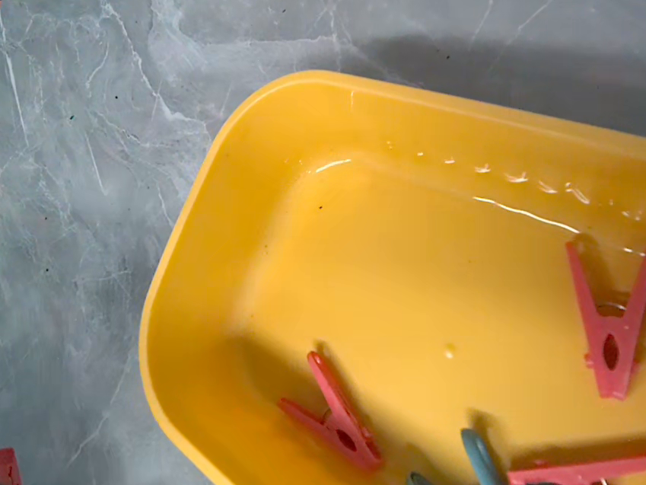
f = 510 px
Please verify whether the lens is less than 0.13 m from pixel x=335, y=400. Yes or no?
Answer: no
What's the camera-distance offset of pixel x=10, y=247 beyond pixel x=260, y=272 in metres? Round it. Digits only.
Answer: 0.13
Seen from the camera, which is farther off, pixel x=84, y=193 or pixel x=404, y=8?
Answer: pixel x=84, y=193
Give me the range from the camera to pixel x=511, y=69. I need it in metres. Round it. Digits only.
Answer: 0.26
